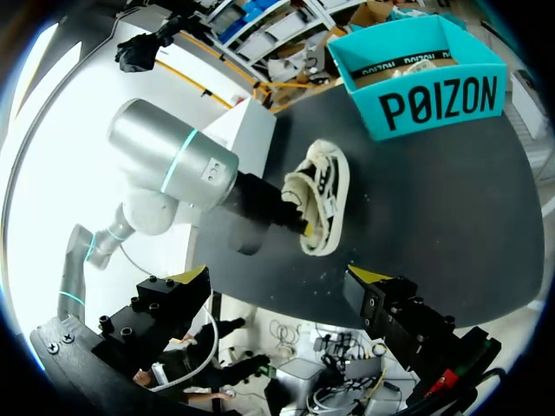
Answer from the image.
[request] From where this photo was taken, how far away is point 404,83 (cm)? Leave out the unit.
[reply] 20.0
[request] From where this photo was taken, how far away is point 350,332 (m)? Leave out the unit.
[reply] 0.758
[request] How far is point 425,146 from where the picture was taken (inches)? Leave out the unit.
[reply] 10.8
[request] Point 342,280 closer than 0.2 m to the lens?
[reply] no
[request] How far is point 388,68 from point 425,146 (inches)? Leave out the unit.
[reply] 11.9
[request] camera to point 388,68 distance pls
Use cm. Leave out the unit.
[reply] 36.1
